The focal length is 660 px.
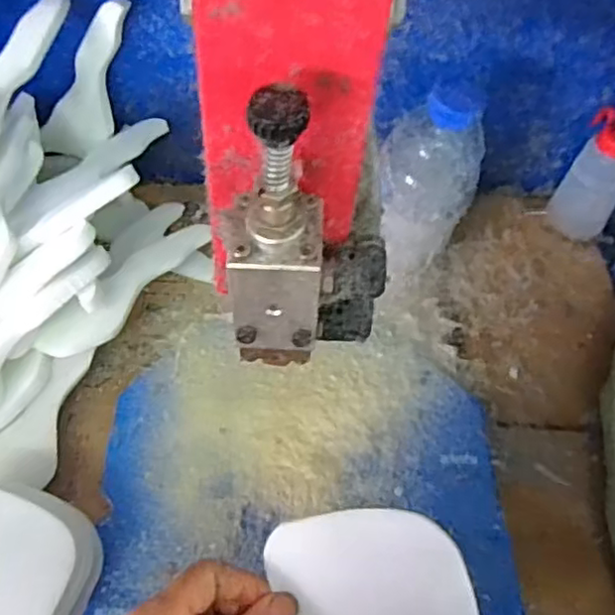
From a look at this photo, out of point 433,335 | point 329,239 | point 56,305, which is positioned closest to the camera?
point 329,239

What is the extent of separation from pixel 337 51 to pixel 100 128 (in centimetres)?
43.2

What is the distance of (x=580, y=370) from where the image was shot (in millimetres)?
583

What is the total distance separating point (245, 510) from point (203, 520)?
0.032m

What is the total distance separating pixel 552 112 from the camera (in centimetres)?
60.8

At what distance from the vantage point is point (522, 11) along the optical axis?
0.521 m

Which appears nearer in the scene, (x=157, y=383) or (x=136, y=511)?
(x=136, y=511)

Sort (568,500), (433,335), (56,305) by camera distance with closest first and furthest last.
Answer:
(56,305) < (568,500) < (433,335)

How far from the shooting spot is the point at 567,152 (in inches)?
25.38

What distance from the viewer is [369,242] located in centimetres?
27.9

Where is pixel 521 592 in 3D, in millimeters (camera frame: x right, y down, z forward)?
(145, 198, 495)

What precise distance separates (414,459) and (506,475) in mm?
71

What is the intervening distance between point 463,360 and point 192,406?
0.761 ft

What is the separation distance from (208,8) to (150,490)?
0.396m

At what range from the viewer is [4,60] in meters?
0.458

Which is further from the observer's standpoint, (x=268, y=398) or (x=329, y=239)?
(x=268, y=398)

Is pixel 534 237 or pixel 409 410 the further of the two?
pixel 534 237

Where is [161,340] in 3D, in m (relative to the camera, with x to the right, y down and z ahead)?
(-0.130, 0.029, 0.569)

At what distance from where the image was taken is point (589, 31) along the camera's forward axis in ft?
1.767

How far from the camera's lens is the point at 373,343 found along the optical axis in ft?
1.927

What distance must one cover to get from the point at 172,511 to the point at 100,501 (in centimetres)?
5.8

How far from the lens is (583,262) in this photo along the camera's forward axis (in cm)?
64.5

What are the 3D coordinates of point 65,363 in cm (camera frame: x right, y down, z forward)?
(-19.4, 4.5, 50.8)
